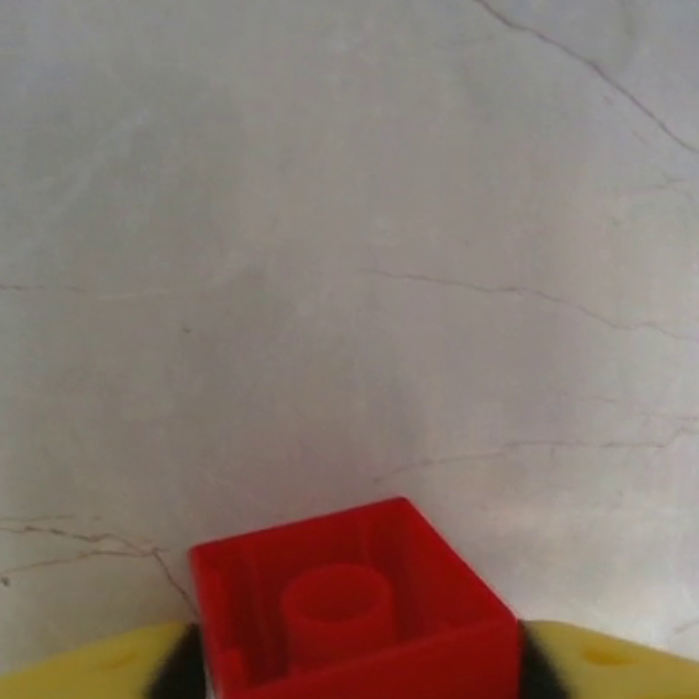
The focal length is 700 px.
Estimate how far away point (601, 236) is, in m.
0.10
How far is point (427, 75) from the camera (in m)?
0.08
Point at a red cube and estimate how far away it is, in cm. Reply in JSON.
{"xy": [311, 594], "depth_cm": 8.4}
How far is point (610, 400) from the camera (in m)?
0.11
